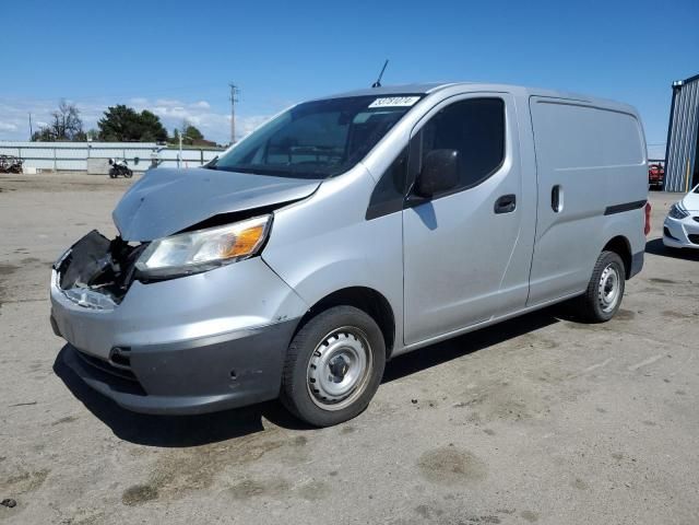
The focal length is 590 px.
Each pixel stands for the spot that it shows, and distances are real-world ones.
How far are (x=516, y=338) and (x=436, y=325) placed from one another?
1.63 meters

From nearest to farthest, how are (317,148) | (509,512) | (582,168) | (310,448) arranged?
1. (509,512)
2. (310,448)
3. (317,148)
4. (582,168)

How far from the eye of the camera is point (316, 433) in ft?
11.0

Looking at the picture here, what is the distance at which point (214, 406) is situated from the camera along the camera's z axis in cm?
287

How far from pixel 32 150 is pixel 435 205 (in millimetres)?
59125

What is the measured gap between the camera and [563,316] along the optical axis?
19.1ft

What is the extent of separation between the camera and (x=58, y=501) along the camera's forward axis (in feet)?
8.75

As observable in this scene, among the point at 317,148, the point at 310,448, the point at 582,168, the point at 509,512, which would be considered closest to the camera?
the point at 509,512

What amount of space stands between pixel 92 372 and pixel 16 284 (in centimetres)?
439

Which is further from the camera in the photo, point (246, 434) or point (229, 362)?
point (246, 434)

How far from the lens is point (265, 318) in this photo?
2896 mm

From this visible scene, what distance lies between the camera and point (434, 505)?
267cm

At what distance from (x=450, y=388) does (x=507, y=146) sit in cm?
172

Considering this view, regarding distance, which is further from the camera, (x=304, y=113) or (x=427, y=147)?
(x=304, y=113)

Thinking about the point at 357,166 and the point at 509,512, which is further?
the point at 357,166

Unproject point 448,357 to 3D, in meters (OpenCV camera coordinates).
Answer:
(0.78, 0.74, 4.62)

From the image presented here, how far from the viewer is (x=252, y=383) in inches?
116

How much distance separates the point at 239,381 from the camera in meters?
2.89

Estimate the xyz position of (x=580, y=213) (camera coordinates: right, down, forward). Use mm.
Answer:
(1885, -397, 4777)

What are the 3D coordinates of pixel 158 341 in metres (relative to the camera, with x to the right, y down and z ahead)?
(-0.89, 0.37, 2.75)

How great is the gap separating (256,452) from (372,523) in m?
0.85

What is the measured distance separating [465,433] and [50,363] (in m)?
3.06

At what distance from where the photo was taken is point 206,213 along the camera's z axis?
288 centimetres
